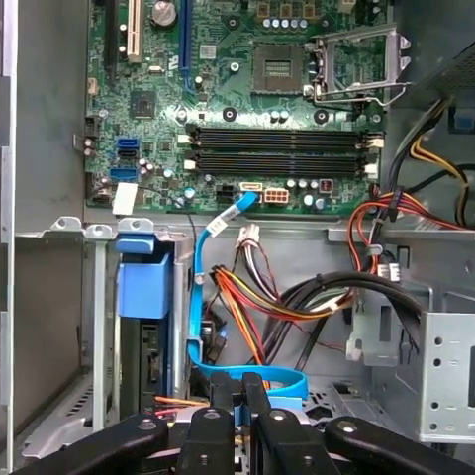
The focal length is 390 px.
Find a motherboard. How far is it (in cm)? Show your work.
Position in the image: (203, 111)
Endpoints: (87, 100), (382, 109)
Size in pixels = sqrt((382 - 87)^2 + (109 - 100)^2) = 295 px
Physical size: about 24.0 cm
Depth = focal length * physical size / size in pixels = 390 * 24.0 / 295 = 31.7 cm
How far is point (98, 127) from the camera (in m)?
0.32
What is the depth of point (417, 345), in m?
0.21
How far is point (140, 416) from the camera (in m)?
0.11
